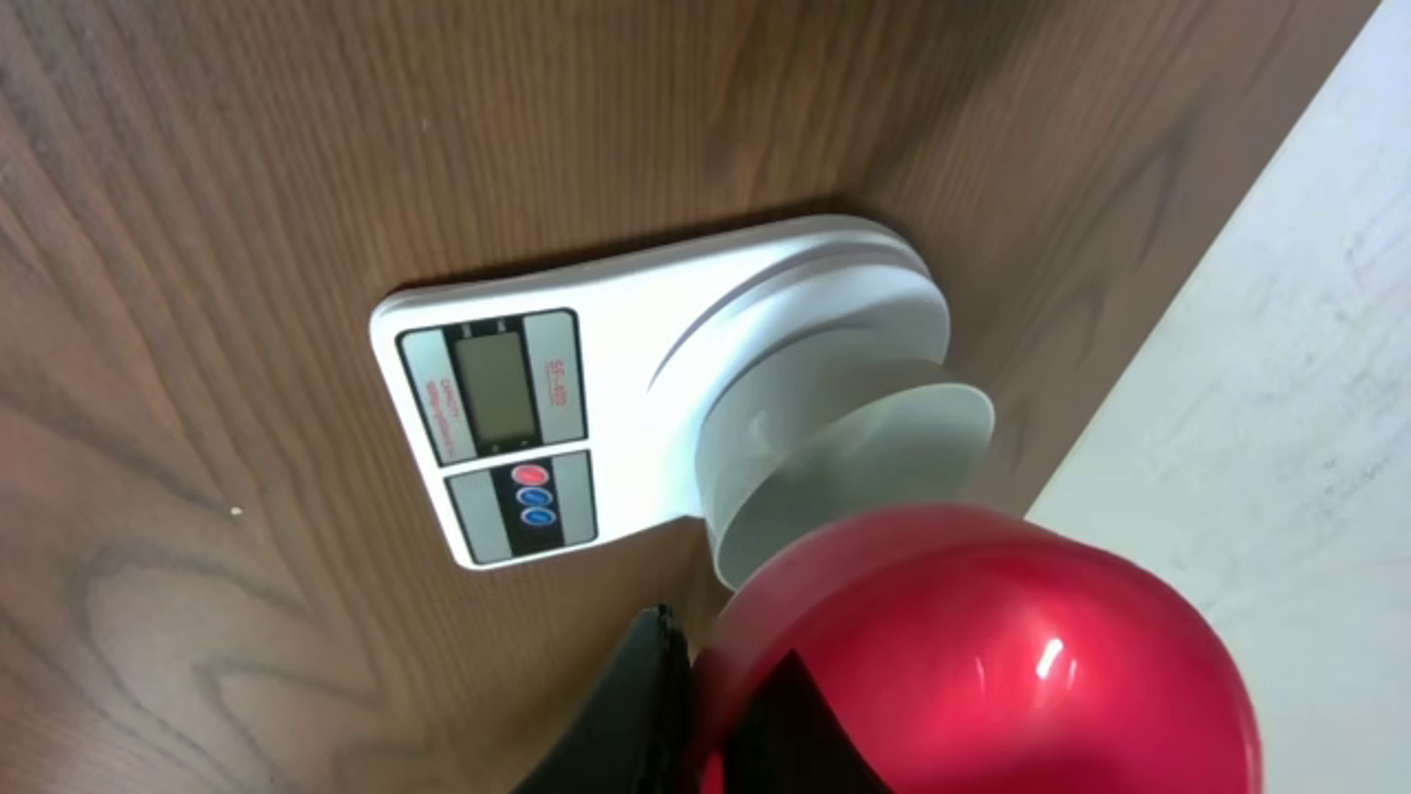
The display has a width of 20 mm.
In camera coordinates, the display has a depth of 229 mm.
